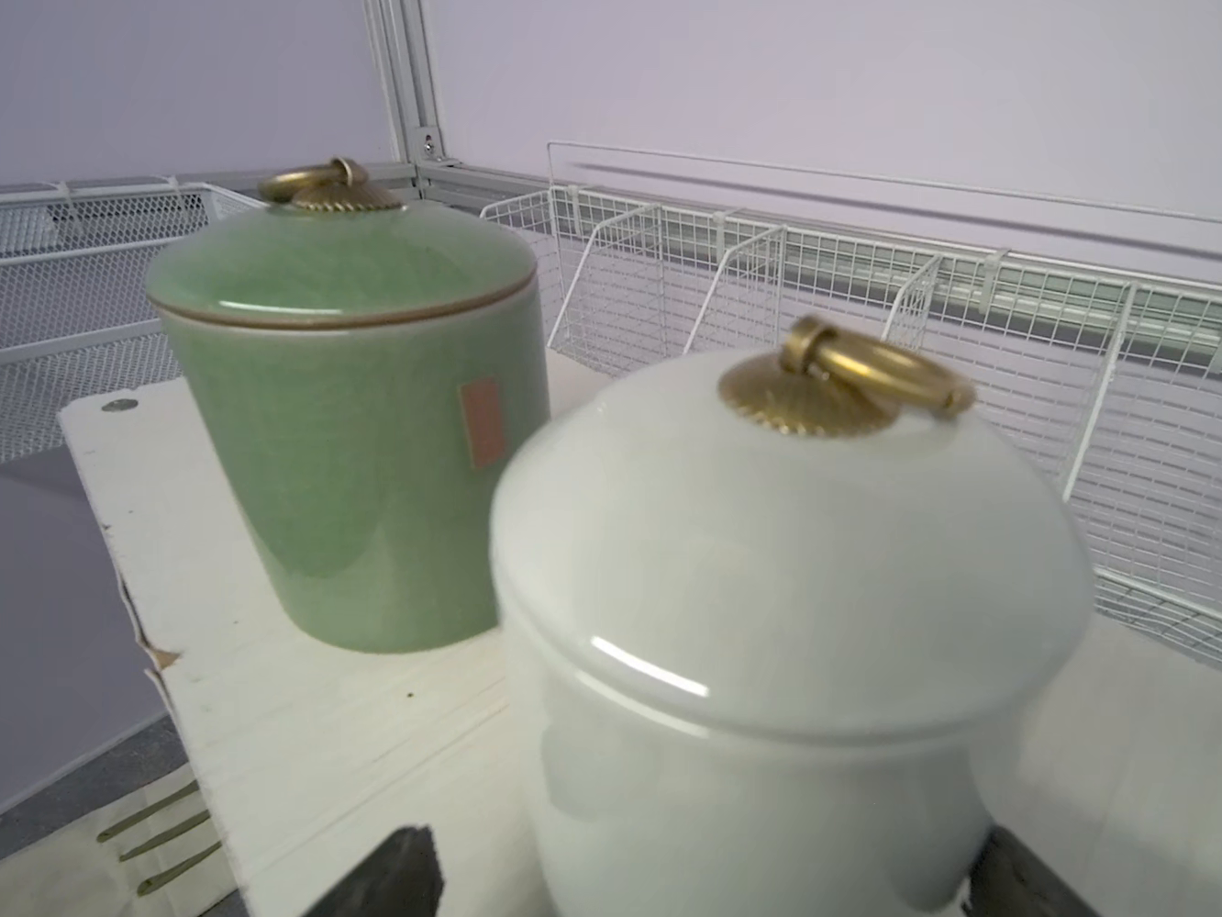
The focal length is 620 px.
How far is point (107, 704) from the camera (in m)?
0.548
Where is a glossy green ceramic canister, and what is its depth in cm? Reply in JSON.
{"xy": [349, 312], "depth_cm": 11.4}
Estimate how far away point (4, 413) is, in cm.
32.1
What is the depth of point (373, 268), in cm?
11.9
